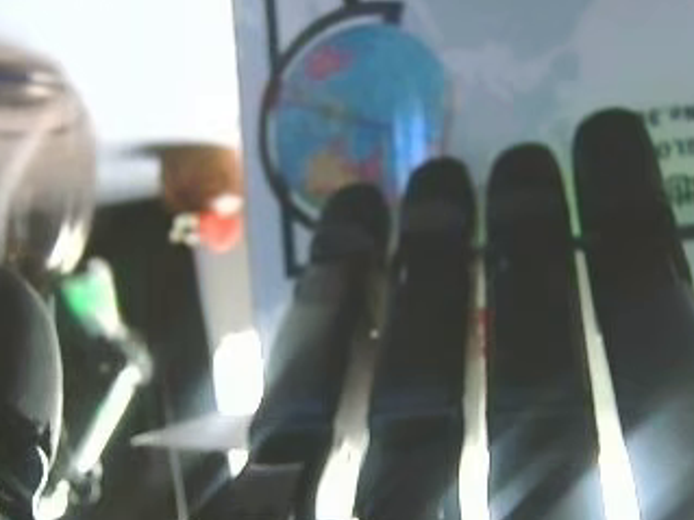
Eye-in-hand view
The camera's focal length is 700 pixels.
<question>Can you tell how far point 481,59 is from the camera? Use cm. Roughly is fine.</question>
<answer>20cm</answer>
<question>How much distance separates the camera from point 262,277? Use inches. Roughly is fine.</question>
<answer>8in</answer>
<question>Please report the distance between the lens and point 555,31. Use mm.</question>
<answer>193mm</answer>
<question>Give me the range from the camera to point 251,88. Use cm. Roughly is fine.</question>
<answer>22cm</answer>
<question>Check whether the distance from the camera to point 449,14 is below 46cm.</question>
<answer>yes</answer>
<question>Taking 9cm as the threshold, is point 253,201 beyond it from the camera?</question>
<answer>yes</answer>
